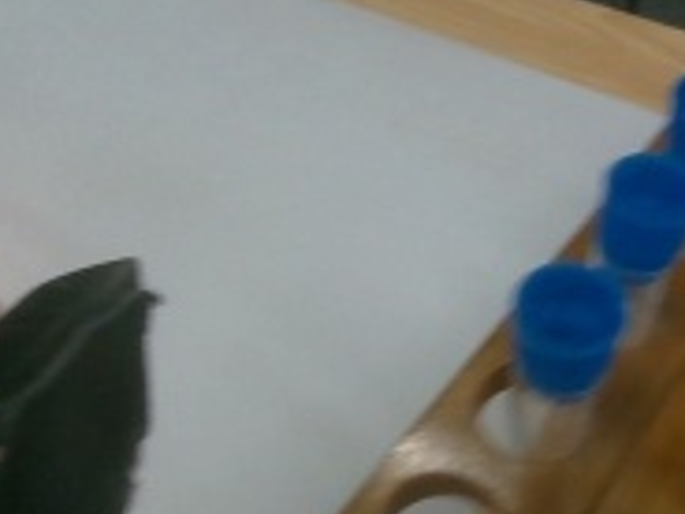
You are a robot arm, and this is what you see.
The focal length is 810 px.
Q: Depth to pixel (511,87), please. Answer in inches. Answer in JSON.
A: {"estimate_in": 14.4}
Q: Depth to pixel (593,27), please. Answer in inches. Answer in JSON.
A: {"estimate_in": 16.8}
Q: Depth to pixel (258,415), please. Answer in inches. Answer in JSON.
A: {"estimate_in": 10.2}
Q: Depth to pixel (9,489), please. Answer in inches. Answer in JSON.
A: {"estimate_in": 2.6}
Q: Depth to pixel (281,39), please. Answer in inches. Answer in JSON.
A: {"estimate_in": 16.4}
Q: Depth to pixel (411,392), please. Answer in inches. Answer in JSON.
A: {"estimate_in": 10.1}
